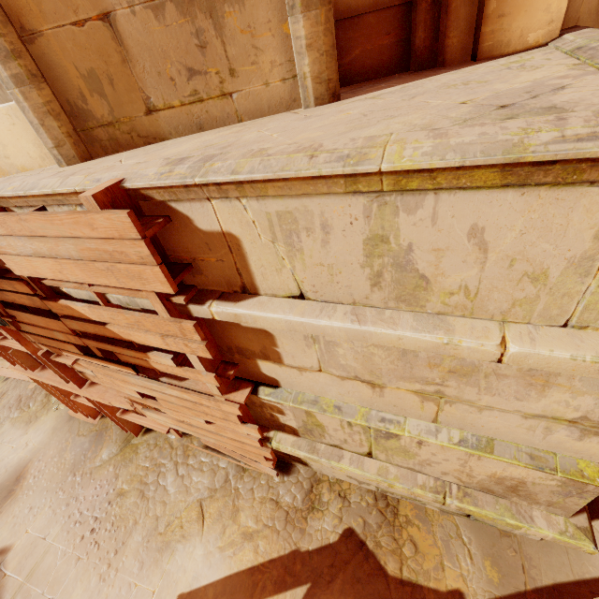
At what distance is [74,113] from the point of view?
2.77 m

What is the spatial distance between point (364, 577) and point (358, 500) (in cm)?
73

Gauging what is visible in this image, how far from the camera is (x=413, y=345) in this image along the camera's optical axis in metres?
1.72

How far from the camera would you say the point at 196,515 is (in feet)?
14.3

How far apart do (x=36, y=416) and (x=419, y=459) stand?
9.02m

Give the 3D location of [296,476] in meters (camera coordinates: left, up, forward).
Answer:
(0.05, -2.51, 4.24)

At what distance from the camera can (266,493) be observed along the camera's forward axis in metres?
4.19

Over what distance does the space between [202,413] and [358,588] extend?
8.36ft

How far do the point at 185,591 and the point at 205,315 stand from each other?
3.85m

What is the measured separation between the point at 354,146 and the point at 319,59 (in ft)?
5.72

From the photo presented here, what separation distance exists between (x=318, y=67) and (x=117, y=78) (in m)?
1.76

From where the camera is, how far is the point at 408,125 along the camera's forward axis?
5.50ft

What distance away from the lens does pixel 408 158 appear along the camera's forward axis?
1218 millimetres

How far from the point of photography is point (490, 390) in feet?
6.52

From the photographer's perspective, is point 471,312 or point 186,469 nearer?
point 471,312

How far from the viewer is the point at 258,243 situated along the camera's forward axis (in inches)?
73.3

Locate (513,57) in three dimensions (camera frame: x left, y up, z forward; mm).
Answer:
(-1932, 2185, 2705)

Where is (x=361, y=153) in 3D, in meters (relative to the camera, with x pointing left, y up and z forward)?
(-0.28, 0.65, 1.33)

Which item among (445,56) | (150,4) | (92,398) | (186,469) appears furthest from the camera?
(186,469)

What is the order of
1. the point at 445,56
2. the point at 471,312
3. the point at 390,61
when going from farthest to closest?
the point at 390,61, the point at 445,56, the point at 471,312

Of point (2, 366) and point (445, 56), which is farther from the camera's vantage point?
point (2, 366)

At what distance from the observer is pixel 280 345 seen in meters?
2.54
